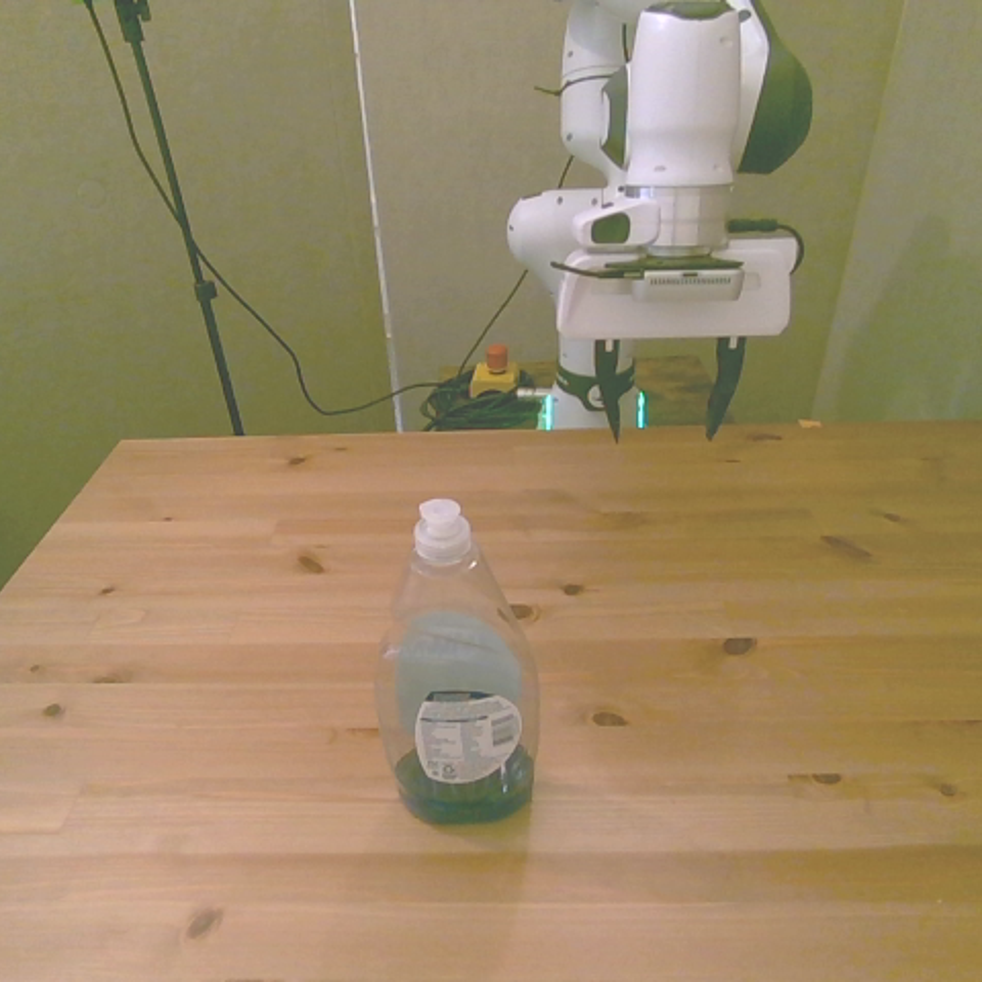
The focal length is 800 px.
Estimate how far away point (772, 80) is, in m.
0.67
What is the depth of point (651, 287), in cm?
67.4
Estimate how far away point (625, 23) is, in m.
0.82
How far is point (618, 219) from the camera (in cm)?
63.8
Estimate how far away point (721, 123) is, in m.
0.60
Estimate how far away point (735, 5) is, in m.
0.73
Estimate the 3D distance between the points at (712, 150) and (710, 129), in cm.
1.5
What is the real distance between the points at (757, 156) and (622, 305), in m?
0.18
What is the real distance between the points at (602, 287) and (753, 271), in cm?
12.5
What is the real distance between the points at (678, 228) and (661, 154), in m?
0.06
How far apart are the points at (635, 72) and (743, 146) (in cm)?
13.3
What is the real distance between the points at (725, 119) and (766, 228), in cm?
10.0
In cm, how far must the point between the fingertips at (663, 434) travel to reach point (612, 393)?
6.7
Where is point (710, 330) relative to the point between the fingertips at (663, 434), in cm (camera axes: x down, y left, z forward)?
-8.5, -2.7, -5.9
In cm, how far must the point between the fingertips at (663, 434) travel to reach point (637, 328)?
11.0
